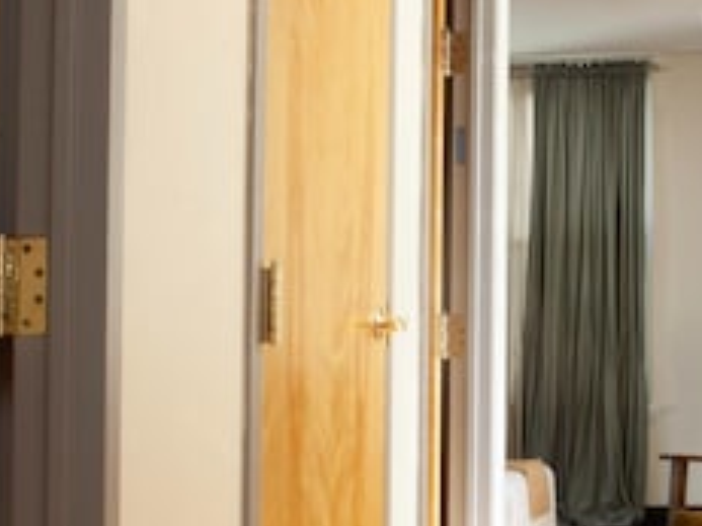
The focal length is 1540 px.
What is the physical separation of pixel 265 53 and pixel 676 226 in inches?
213

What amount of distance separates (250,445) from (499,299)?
1.89 m

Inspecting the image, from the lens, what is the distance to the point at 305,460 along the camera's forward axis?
2.61 meters

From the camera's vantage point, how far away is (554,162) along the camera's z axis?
25.0 ft

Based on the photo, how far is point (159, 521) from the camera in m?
2.04

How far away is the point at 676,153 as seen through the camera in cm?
758

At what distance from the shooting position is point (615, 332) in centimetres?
740

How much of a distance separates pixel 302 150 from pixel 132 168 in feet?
2.22

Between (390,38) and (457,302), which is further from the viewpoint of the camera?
(457,302)

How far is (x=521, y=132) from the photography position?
7792 mm

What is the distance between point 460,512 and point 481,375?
14.4 inches

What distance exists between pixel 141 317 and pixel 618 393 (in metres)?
5.62

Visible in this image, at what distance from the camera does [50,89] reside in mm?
1896

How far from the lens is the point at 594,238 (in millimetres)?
7512

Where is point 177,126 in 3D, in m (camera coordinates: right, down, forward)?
(-0.23, -0.18, 2.11)

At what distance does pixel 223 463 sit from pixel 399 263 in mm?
1084

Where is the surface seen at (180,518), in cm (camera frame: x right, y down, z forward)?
(-23, 34, 211)

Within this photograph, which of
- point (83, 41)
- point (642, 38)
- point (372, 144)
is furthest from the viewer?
point (642, 38)

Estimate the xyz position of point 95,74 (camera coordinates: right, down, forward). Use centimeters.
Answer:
(-30, -22, 189)

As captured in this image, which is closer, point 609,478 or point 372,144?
point 372,144

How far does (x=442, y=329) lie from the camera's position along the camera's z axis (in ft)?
12.9

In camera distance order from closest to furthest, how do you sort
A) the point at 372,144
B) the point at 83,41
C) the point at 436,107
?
the point at 83,41
the point at 372,144
the point at 436,107

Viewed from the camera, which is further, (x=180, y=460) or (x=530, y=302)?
(x=530, y=302)
